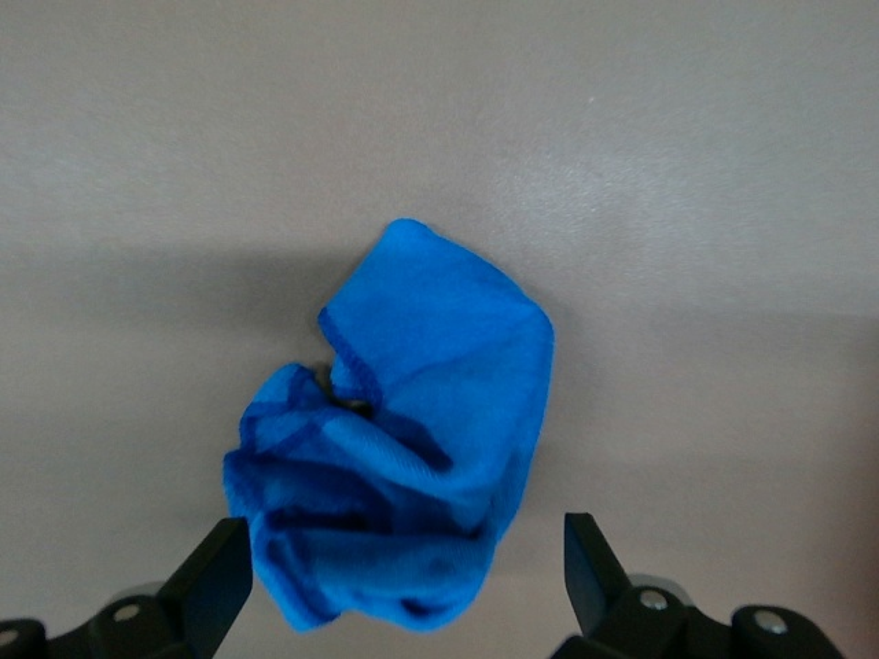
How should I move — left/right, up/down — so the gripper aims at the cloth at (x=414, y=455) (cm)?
0.2 cm right, 1.8 cm up
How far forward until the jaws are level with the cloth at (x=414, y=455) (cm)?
1.2 cm
